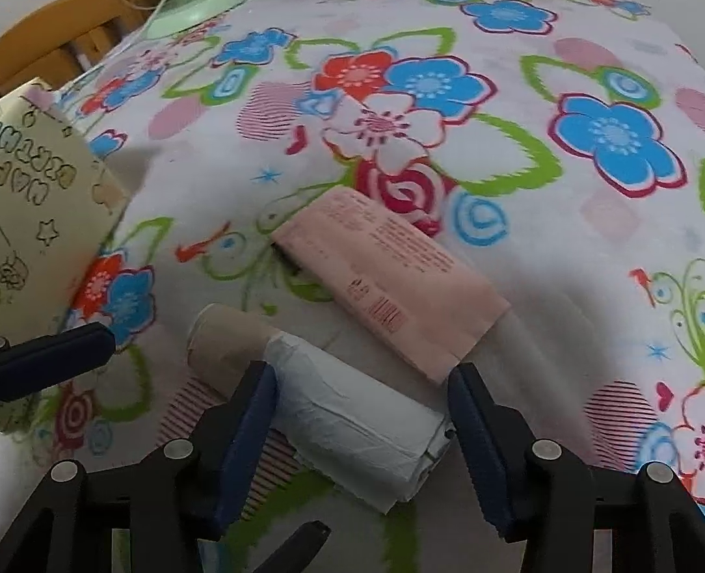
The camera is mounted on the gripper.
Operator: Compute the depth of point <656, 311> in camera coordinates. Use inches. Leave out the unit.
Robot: 4.7
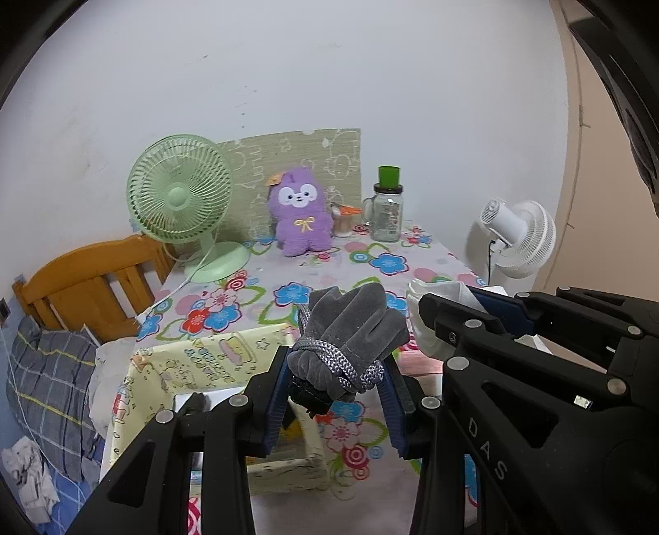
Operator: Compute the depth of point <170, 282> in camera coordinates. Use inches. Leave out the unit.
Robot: 20.7
